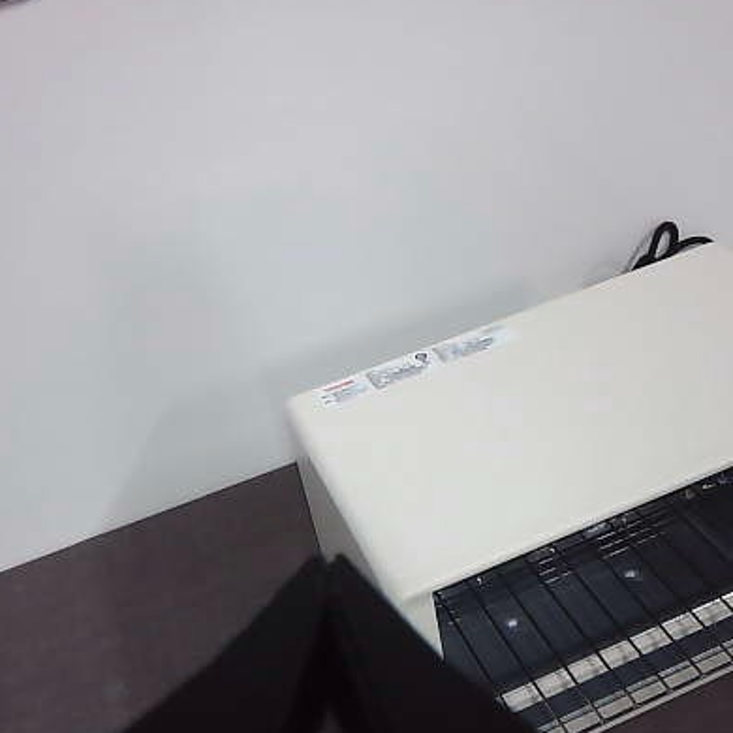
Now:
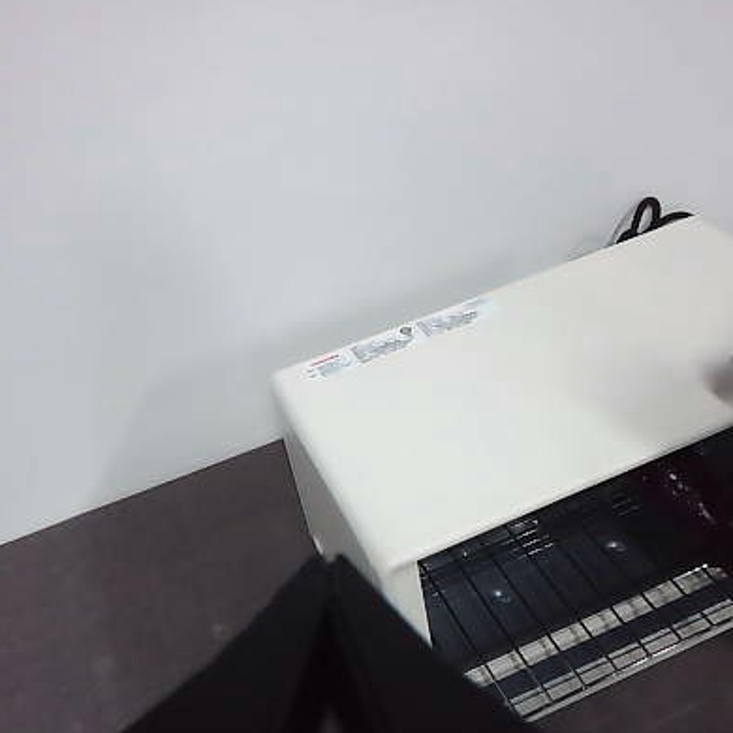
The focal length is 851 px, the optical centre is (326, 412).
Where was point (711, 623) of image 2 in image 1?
[732, 656]
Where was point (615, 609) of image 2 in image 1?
[633, 641]
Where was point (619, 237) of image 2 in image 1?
[636, 263]
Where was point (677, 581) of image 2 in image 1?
[696, 613]
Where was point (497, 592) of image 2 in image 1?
[512, 622]
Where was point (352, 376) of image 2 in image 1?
[367, 403]
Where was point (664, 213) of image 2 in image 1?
[682, 237]
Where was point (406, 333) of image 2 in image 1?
[422, 359]
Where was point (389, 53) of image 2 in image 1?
[406, 81]
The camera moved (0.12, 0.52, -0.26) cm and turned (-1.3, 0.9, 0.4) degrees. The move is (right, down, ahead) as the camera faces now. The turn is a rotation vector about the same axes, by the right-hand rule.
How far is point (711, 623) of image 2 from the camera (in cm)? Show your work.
Same point in image 1: (732, 656)
Lens distortion: small
Corrected for the turn = (732, 656) rotated by (1.3, -0.9, -0.4) degrees = (715, 631)
Disparity in y = 631 - 623 = 8 px, too small to triangulate
Depth by eye ≈ 59.7 cm
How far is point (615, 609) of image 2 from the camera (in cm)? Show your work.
Same point in image 1: (633, 641)
Lens distortion: small
Corrected for the turn = (633, 641) rotated by (1.3, -0.9, -0.4) degrees = (618, 617)
Disparity in y = 617 - 609 = 8 px, too small to triangulate
Depth by eye ≈ 61.2 cm
